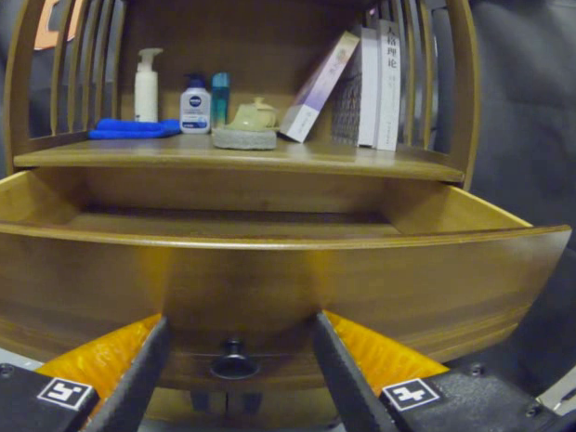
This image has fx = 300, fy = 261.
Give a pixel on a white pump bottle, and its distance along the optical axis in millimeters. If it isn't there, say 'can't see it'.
x=147, y=85, 456 mm
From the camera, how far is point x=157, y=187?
In this image, the depth of point x=157, y=187 is roughly 417 mm.
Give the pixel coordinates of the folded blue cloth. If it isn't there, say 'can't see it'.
x=133, y=129
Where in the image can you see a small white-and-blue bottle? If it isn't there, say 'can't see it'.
x=195, y=106
